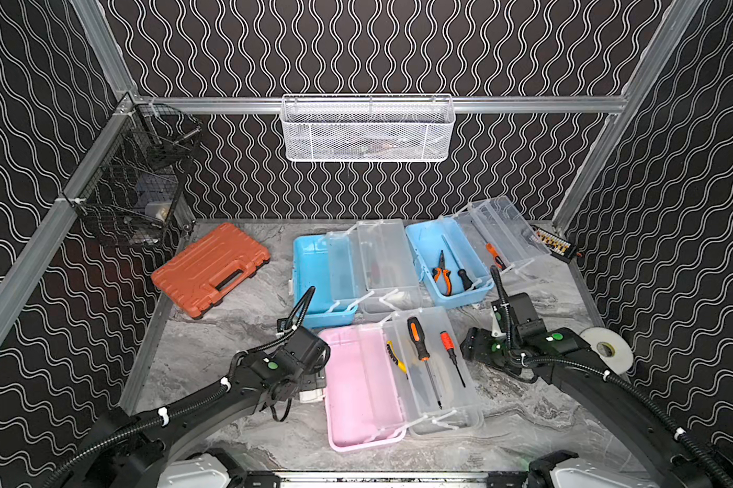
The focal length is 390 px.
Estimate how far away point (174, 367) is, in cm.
93.2
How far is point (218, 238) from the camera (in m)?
1.11
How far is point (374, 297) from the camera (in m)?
0.93
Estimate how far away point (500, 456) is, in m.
0.81
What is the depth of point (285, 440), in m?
0.83
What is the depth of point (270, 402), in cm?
60.2
